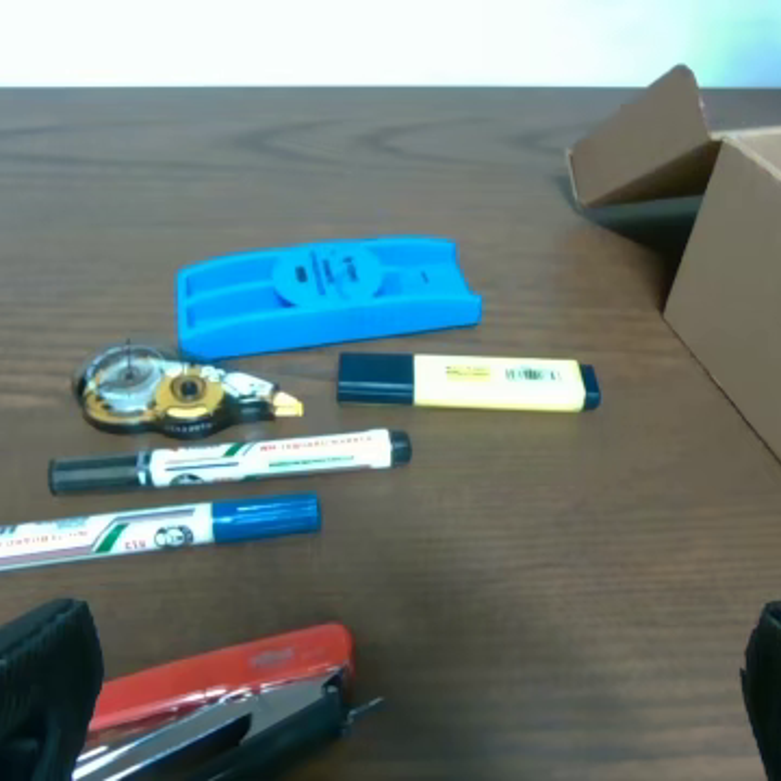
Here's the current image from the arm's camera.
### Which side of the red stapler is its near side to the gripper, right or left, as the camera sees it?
Right

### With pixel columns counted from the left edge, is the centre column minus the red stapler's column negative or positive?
Positive

